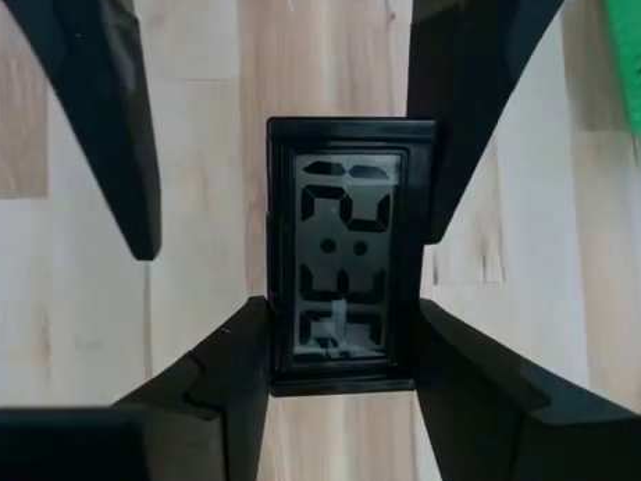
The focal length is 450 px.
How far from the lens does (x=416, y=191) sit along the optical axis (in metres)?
0.097

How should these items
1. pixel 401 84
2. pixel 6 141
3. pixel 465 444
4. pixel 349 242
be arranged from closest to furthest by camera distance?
pixel 465 444, pixel 349 242, pixel 6 141, pixel 401 84

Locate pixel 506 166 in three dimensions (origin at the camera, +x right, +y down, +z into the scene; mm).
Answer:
(97, -39, 241)

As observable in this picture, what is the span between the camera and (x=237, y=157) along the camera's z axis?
0.704ft

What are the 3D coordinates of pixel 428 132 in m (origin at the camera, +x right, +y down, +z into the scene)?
(0.022, -0.022, 0.094)

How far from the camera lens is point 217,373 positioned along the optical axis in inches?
2.67

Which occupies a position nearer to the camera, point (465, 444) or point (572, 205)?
point (465, 444)

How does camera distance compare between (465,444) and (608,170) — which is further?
(608,170)

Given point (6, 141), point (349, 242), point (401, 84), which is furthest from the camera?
point (401, 84)

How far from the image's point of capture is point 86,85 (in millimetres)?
75

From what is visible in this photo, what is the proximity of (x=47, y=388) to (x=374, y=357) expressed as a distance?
0.164 meters

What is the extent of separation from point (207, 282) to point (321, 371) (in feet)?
0.391

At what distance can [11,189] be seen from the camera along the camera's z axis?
0.638 ft

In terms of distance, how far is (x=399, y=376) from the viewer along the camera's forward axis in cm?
10.4

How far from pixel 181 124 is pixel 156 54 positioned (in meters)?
0.036

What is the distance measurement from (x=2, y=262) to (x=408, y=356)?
18.5cm

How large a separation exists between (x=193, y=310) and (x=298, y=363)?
0.118 meters

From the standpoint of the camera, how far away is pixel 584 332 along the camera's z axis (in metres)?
0.243

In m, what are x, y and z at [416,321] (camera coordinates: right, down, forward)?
(0.020, 0.017, 0.098)

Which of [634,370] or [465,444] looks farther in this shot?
[634,370]

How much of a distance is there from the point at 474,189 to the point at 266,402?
0.592ft

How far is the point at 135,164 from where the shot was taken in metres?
0.083

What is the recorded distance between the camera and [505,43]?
8.5 cm
